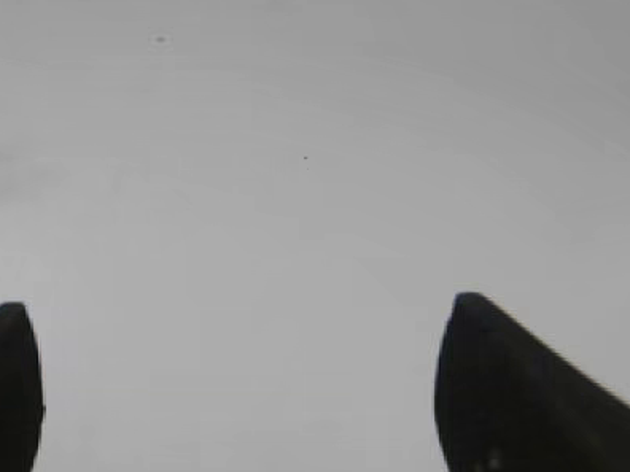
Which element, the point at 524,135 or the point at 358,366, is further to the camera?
the point at 524,135

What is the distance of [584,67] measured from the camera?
392 millimetres

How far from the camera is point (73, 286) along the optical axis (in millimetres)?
322

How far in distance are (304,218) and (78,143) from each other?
10.8 cm

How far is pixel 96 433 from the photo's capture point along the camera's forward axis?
302 mm

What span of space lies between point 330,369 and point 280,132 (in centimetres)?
11.2

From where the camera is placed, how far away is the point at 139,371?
313 millimetres

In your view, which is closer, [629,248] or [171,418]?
[171,418]

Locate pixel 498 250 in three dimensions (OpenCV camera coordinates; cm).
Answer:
(8.0, 0.6, 35.1)

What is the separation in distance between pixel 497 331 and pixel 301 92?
0.275 m

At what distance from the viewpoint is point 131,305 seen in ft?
1.057

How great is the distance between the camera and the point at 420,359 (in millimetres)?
328

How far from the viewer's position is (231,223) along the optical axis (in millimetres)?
341

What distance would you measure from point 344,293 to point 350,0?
0.507 feet

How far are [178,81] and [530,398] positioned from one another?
300 mm

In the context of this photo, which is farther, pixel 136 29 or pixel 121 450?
pixel 136 29

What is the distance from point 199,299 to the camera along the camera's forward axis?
12.86 inches

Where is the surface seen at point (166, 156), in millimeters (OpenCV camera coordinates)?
(-68, -36, 349)

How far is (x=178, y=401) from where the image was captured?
310 millimetres

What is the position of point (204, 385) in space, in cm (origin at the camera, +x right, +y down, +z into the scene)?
(-4.4, 6.0, 31.4)

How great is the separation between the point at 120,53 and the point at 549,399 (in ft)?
1.042
